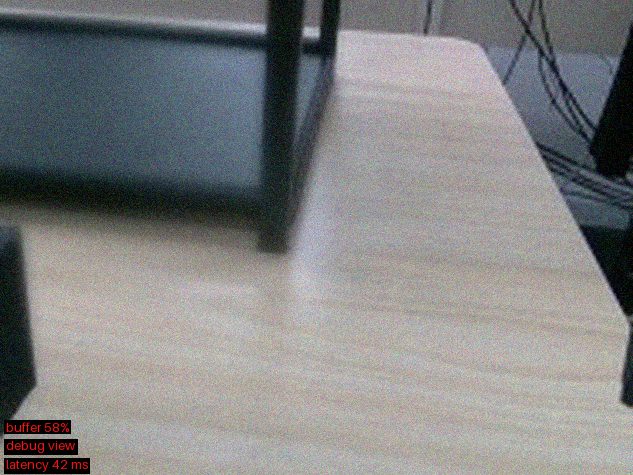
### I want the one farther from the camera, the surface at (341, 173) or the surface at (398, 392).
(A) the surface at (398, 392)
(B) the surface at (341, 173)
(B) the surface at (341, 173)

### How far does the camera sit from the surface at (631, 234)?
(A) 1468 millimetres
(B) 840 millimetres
(A) 1468 millimetres

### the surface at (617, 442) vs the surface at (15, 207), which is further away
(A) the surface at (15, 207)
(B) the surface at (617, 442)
(A) the surface at (15, 207)

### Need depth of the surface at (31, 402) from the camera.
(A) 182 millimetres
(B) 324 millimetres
(A) 182 millimetres

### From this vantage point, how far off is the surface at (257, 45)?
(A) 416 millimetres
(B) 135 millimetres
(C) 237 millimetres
(A) 416 millimetres

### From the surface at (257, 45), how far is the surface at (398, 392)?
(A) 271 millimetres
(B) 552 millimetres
(A) 271 millimetres

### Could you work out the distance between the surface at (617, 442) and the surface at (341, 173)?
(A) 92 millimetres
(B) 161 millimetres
(B) 161 millimetres

